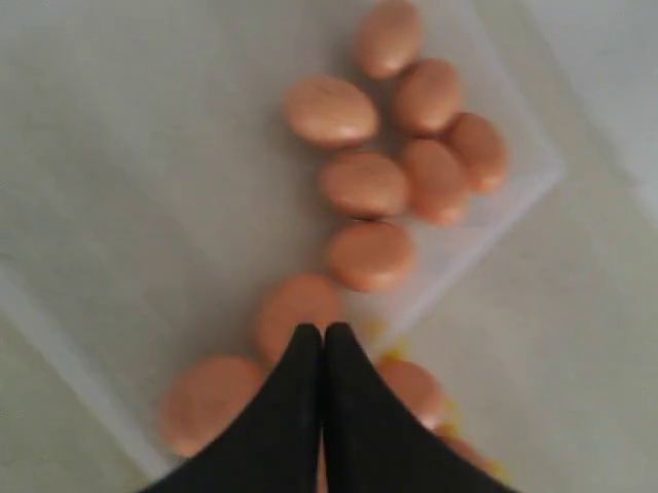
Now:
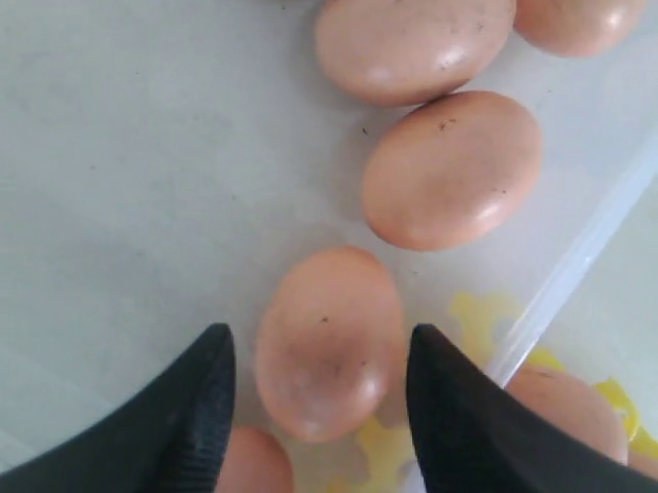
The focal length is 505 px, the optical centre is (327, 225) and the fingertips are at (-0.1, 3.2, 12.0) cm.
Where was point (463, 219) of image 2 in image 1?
[373, 275]
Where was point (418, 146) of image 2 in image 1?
[359, 235]
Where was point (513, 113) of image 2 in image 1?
[403, 235]
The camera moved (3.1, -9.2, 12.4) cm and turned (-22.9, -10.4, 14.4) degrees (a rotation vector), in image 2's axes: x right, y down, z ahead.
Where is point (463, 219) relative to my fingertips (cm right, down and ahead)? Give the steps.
In image 1: (373, 275)
Lens distortion: small
Corrected for the turn = (373, 275) rotated by (22.9, 10.4, -14.4) degrees = (458, 41)
Shift in y = 41 - 219 = -178 px
Pixels from centre = 41 - 225 = -184 px
Depth = (focal length * move down - pixels from centre * move ahead) / shift = (505 * (-9.2) - (-184) * 12.4) / (-178) = (-4646 - (-2281.6)) / (-178) = -2364.4 / (-178) = 13.3 cm
Right of the camera = (x - centre x) * depth / focal length = (463 - 327) * 13.3 / 505 = 3.6 cm
Down from the camera = (y - centre y) * depth / focal length = (219 - 225) * 13.3 / 505 = -0.2 cm
Offset = (right, down, depth) - fingertips = (3.6, -0.2, 13.3) - (-0.1, 3.2, 12.0) = (3.7, -3.4, 1.3) cm
Between the fingers? no
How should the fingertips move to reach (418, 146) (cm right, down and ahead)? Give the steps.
In image 1: (359, 235)
Lens distortion: small
Corrected for the turn = (359, 235) rotated by (22.9, 10.4, -14.4) degrees = (434, 0)
Shift in y = 0 - 146 = -146 px
Pixels from centre = 0 - 225 = -225 px
Depth = (focal length * move down - pixels from centre * move ahead) / shift = (505 * (-9.2) - (-225) * 12.4) / (-146) = (-4646 - (-2790)) / (-146) = -1856 / (-146) = 12.7 cm
Right of the camera = (x - centre x) * depth / focal length = (418 - 327) * 12.7 / 505 = 2.3 cm
Down from the camera = (y - centre y) * depth / focal length = (146 - 225) * 12.7 / 505 = -2.0 cm
Offset = (right, down, depth) - fingertips = (2.3, -2.0, 12.7) - (-0.1, 3.2, 12.0) = (2.4, -5.2, 0.7) cm
Between the fingers? no
